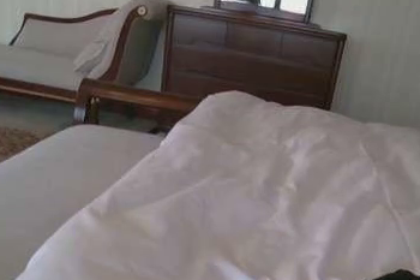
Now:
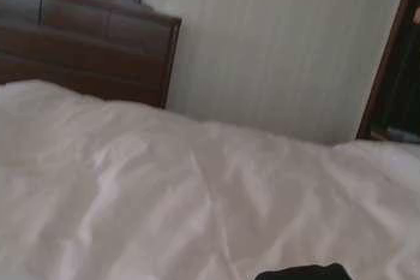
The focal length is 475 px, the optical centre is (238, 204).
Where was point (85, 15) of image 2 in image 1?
[263, 36]
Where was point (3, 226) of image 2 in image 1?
[240, 176]
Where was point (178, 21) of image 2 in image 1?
[343, 36]
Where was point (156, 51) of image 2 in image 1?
[323, 64]
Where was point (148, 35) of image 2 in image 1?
[316, 51]
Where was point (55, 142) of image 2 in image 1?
[257, 132]
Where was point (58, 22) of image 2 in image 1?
[240, 44]
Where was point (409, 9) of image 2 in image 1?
out of view
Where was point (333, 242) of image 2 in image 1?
out of view
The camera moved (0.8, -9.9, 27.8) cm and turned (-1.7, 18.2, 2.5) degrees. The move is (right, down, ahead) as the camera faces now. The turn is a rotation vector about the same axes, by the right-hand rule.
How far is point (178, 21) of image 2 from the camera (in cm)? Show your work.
Match in image 1: (343, 36)
Lens distortion: small
With the camera's turn undone = (343, 36) rotated by (1.7, -18.2, -2.5) degrees = (183, 22)
Disparity in x = 183 - 178 = 5 px, too small to triangulate
Depth by eye ≈ 269.1 cm
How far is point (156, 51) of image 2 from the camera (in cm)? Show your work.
Match in image 1: (323, 64)
Lens distortion: small
With the camera's turn undone = (323, 64) rotated by (1.7, -18.2, -2.5) degrees = (164, 49)
Disparity in x = 164 - 156 = 8 px, too small to triangulate
Depth by eye ≈ 271.6 cm
